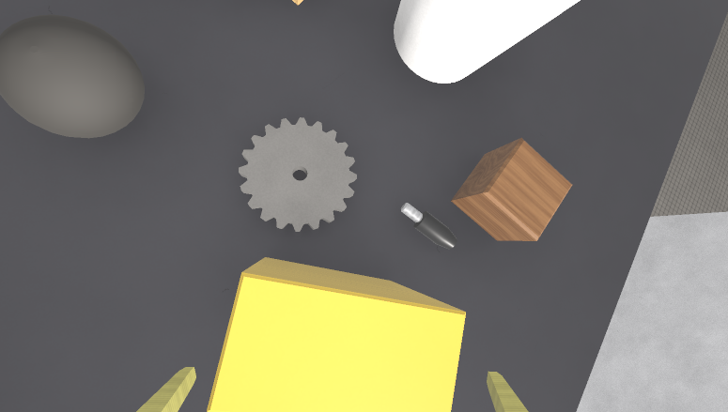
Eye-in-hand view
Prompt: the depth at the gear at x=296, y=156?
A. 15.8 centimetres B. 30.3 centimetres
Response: A. 15.8 centimetres

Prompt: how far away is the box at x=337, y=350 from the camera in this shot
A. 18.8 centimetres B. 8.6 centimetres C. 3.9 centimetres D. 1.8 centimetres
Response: B. 8.6 centimetres

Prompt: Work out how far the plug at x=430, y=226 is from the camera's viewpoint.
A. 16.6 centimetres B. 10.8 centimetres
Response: A. 16.6 centimetres

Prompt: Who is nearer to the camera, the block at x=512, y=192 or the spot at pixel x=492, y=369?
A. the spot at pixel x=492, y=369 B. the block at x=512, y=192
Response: B. the block at x=512, y=192

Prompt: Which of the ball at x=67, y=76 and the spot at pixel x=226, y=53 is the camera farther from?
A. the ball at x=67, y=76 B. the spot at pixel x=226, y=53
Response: B. the spot at pixel x=226, y=53

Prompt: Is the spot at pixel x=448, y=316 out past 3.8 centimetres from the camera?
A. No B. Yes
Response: B. Yes

